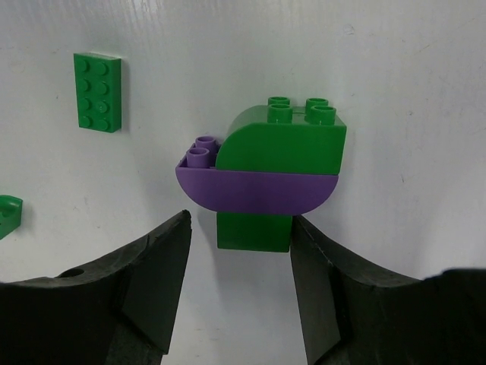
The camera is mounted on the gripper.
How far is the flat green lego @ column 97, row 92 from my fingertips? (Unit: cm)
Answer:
8
